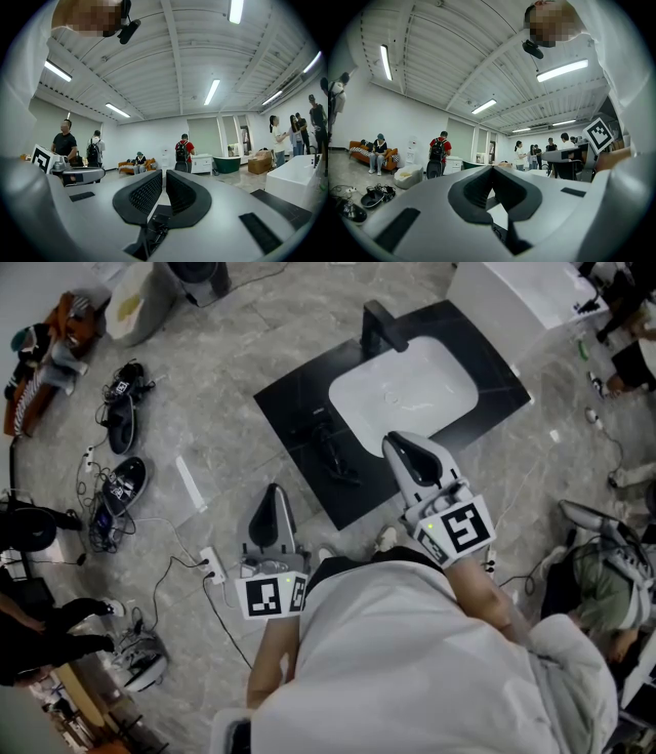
What's the camera's distance to pixel (503, 98)?
A. 13.0 feet
B. 8.1 feet
B
For this image, determine the depth of pixel (497, 143).
A. 16.8 feet
B. 31.1 feet
C. 57.4 feet
A
How far away from the viewer does pixel (496, 108) sit?
A. 2.5 feet
B. 5.0 feet
C. 10.2 feet
D. 20.6 feet
C
Where along the depth axis is pixel (424, 94), counting from the camera?
A. 13.7 feet
B. 26.4 feet
C. 7.2 feet
D. 3.7 feet
C
For the log: distance between pixel (496, 108) and pixel (497, 143)?
A. 8.8 feet
B. 4.5 feet
C. 17.5 feet
A
